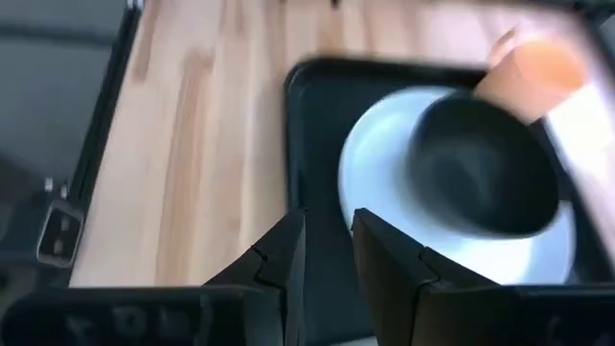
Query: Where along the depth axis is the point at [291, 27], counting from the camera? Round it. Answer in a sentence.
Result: The point at [291, 27] is at a depth of 0.40 m.
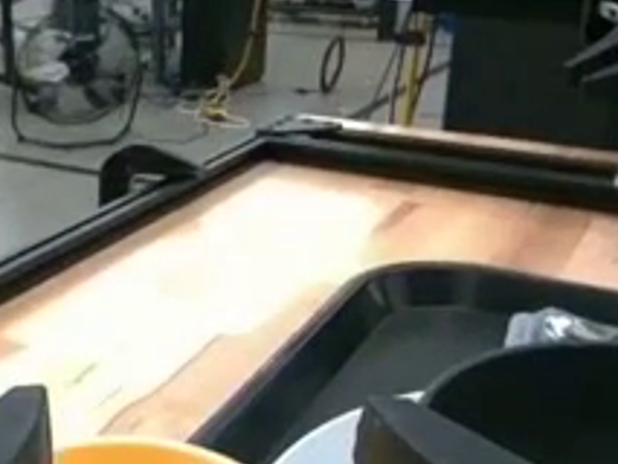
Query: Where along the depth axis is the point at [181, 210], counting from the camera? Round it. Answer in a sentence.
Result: The point at [181, 210] is at a depth of 0.64 m.
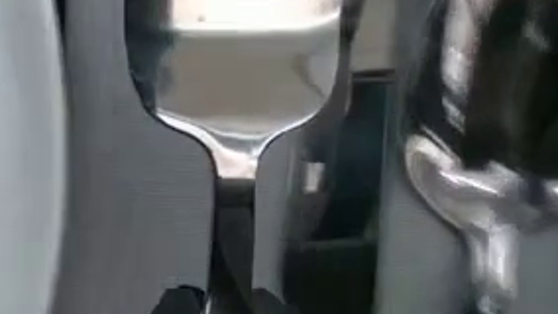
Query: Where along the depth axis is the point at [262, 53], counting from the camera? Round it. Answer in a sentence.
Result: The point at [262, 53] is at a depth of 0.12 m.
